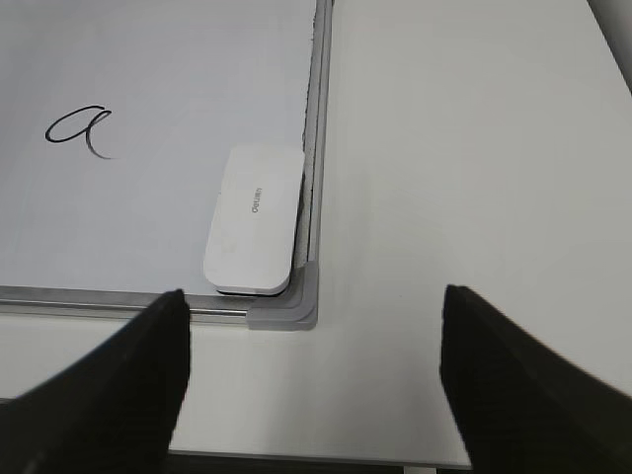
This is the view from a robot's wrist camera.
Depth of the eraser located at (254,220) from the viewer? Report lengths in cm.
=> 35 centimeters.
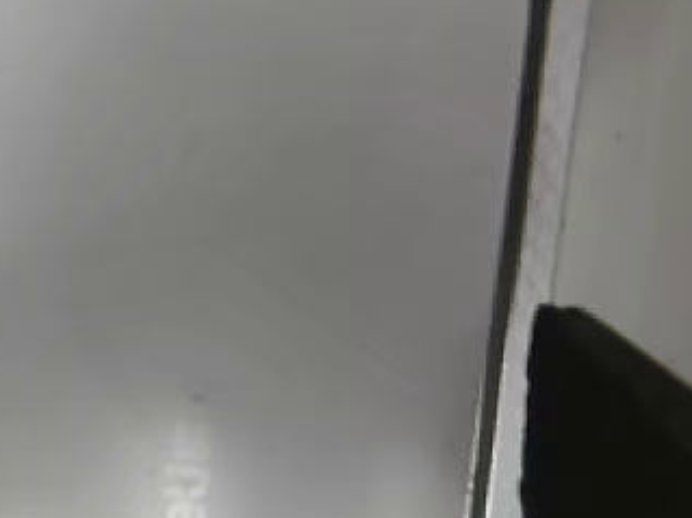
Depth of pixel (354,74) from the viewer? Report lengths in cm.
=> 11 centimeters.
